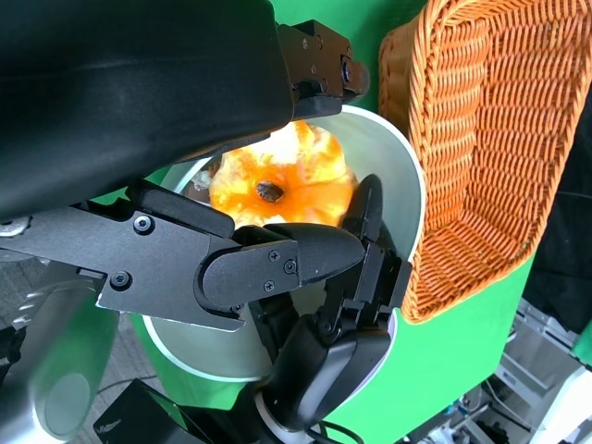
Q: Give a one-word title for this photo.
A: Robotics
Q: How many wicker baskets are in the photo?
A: There is one wicker basket.
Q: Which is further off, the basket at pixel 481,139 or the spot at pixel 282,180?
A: basket
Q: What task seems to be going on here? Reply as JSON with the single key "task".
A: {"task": "using robot grippers to handle an orange pumpkin-shaped object in a round container"}
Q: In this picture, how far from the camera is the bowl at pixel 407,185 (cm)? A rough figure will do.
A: 26
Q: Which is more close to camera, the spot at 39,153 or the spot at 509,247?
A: spot at 39,153
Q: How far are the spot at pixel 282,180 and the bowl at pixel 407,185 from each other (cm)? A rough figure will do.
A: 9
